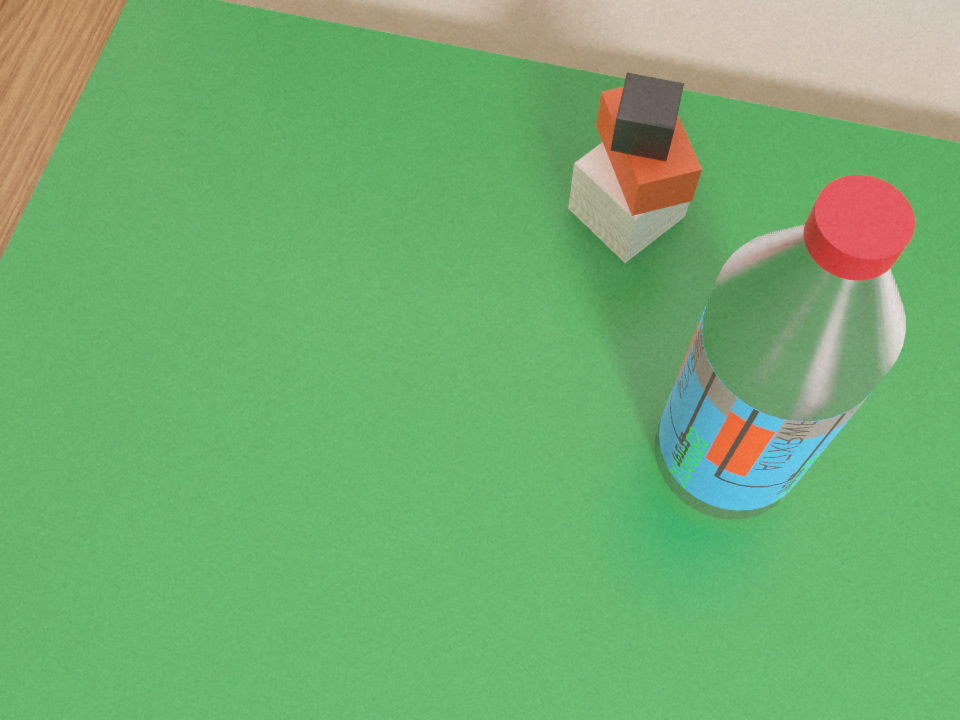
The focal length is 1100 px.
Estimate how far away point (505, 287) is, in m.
0.557
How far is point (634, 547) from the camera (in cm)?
50.1
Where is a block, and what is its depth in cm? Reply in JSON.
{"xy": [647, 116], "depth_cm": 48.4}
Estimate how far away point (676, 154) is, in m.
0.507
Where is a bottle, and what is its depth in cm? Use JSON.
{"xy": [787, 351], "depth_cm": 36.7}
